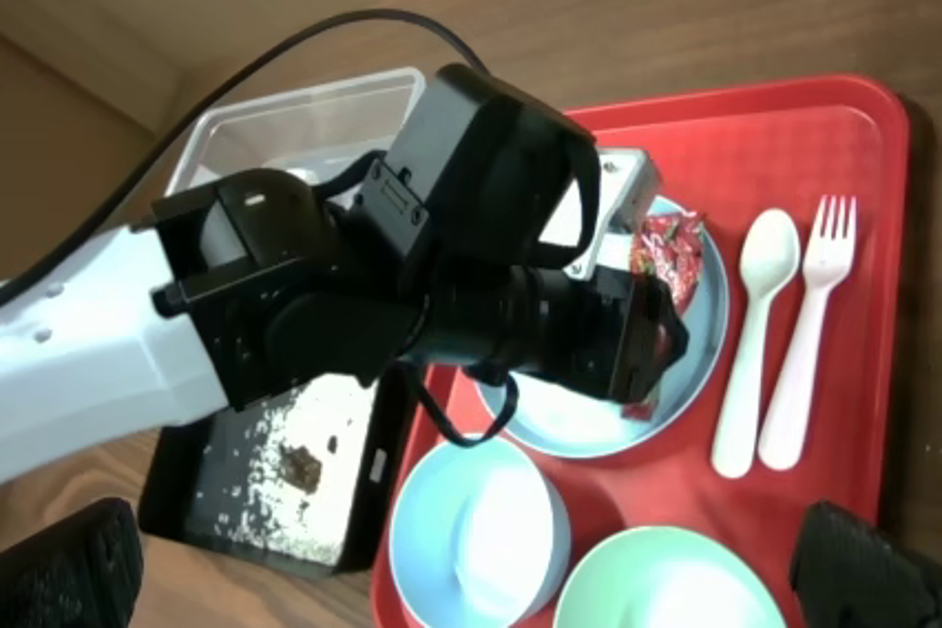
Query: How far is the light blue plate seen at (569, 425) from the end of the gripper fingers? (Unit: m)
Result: Looks like 0.380 metres.
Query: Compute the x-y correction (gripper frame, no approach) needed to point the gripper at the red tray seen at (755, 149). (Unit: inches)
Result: The in-plane displacement from the gripper axis to the red tray seen at (755, 149) amounts to 7.3 inches right and 1.9 inches down.
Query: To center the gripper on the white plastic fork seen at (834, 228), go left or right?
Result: Going by the photo, right.
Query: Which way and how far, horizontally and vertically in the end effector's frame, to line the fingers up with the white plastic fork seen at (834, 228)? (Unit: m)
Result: It's 0.209 metres right and 0.075 metres down in the gripper's frame.
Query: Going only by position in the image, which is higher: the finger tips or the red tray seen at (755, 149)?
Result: The red tray seen at (755, 149) is higher in the image.
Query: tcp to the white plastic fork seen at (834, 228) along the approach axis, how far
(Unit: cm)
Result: Around 31.2 centimetres to go.
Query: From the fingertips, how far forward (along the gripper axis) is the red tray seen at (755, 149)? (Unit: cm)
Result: I'd say 38.7 centimetres.
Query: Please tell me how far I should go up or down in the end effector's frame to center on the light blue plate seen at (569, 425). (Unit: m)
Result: The gripper's vertical error to the light blue plate seen at (569, 425), expressed in its own frame, is 0.211 metres down.
